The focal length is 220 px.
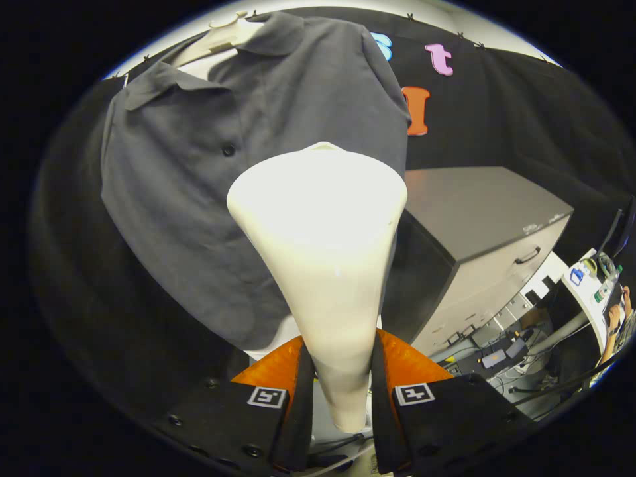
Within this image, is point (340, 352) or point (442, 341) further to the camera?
point (442, 341)

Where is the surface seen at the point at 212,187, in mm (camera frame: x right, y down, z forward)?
(-138, -76, 251)

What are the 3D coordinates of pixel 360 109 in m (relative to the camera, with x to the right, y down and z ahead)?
(0.050, -0.197, 0.235)

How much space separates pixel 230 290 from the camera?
0.343m

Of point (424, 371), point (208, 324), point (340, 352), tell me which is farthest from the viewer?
point (208, 324)

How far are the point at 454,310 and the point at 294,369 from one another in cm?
44.1

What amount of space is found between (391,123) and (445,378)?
0.315 m

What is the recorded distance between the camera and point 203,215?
0.270m

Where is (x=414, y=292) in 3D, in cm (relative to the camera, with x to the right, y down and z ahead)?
(19.2, 12.4, 39.2)

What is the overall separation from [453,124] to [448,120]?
4.8 cm

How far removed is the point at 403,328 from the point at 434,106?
1200mm

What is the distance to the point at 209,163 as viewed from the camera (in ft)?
0.767

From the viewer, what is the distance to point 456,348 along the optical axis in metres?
0.847

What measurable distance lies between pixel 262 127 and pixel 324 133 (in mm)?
79

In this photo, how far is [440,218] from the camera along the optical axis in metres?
0.328

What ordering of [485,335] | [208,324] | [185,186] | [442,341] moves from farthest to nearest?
1. [485,335]
2. [442,341]
3. [208,324]
4. [185,186]

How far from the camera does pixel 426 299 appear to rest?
351 millimetres

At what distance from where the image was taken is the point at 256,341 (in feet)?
1.452

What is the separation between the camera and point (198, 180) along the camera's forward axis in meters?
0.243

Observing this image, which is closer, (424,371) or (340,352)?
(424,371)

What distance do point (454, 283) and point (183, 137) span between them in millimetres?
451

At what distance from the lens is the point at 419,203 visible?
0.376 metres
